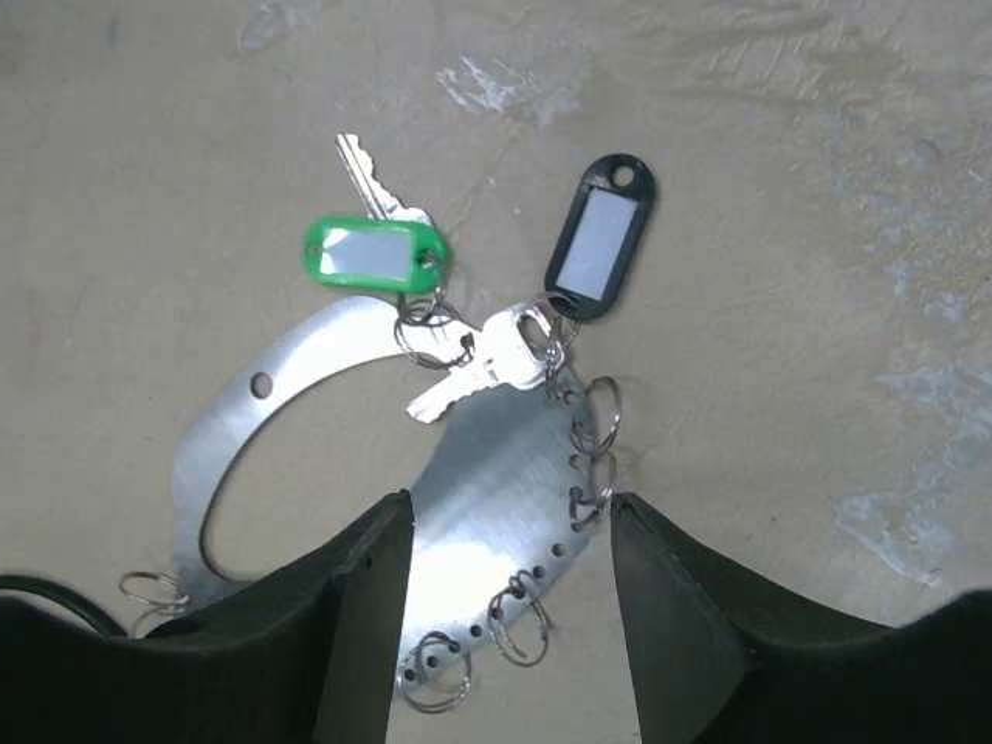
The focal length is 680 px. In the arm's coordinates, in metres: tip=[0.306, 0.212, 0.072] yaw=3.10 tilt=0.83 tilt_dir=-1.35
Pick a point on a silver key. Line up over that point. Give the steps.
Silver key: pixel (383, 202)
Where the gripper would land: (566, 465)
Offset right in the image: about -0.057 m
Offset up in the image: about 0.082 m
Image right, in the arm's axes = (cos(yaw), sin(yaw)) = (cos(3.10), sin(3.10)) = (-0.999, 0.042)
Image up, in the arm's axes = (-sin(yaw), cos(yaw)) = (-0.042, -0.999)
Move = offset right * image right + offset up * image up = -0.057 * (-0.999, 0.042) + 0.082 * (-0.042, -0.999) = (0.053, -0.084) m
Goal = tip + move = (0.306, 0.212) + (0.053, -0.084) = (0.359, 0.128) m
Distance to move = sqrt(0.053^2 + (-0.084)^2) = 0.099 m
Lined up before the move (within 0.02 m)? 0.099 >= 0.02, so no
